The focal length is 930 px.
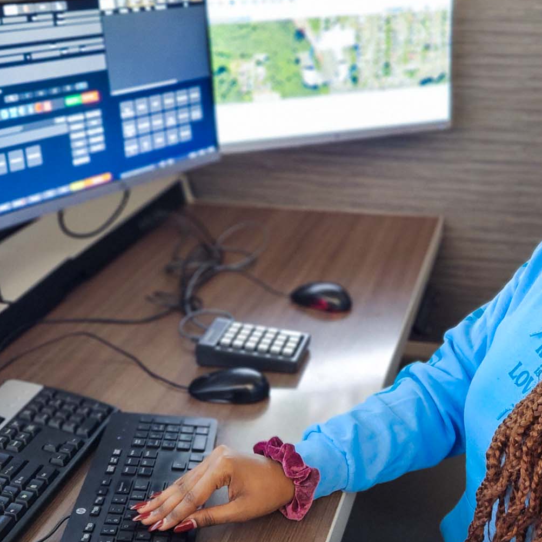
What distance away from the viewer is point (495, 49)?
1.75m

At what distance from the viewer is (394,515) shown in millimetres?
1520

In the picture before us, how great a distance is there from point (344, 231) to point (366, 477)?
2.77 feet

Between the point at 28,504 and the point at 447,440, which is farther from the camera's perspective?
the point at 447,440

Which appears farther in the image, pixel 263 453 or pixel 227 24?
pixel 227 24

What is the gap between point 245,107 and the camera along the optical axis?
1.69 m

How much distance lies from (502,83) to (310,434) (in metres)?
0.99

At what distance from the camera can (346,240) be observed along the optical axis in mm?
1777

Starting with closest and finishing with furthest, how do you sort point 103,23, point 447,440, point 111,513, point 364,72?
1. point 111,513
2. point 447,440
3. point 103,23
4. point 364,72

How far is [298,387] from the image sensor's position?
4.05 ft

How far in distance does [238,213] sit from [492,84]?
0.57 metres

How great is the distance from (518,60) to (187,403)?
0.99m

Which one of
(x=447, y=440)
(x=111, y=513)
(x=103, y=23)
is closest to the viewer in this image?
(x=111, y=513)

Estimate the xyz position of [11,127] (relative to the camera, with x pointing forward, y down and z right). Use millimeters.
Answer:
(1345, -203, -366)

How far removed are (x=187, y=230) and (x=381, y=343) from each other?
23.5 inches

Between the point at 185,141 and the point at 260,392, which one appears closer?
the point at 260,392

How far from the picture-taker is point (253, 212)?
1.94 meters

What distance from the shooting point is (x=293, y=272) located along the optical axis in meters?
1.63

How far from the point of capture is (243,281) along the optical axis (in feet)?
5.22

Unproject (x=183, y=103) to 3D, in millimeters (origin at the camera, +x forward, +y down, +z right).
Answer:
(1612, -288, -149)

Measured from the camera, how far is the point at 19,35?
1328 mm

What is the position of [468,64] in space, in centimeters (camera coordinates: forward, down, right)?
(178, -40, 39)

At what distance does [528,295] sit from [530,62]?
2.67 feet
